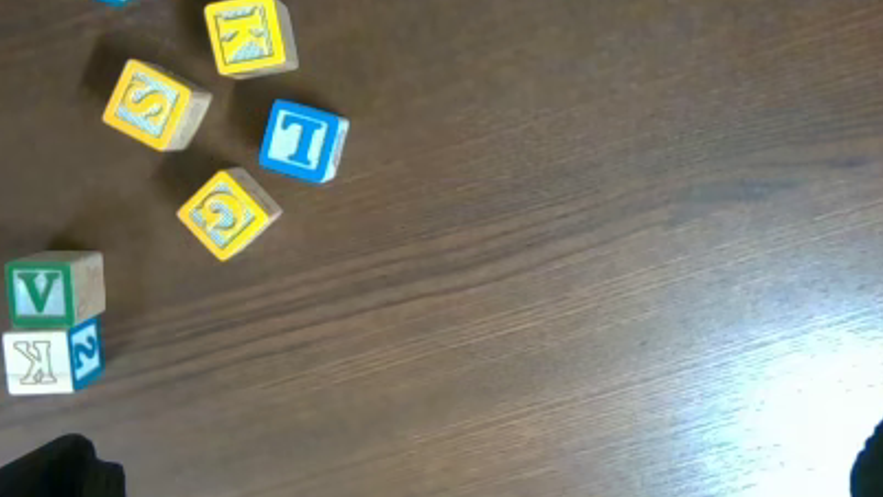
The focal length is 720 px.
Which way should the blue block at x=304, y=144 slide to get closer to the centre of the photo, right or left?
Right.
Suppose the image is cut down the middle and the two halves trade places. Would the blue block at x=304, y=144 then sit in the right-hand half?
Yes.
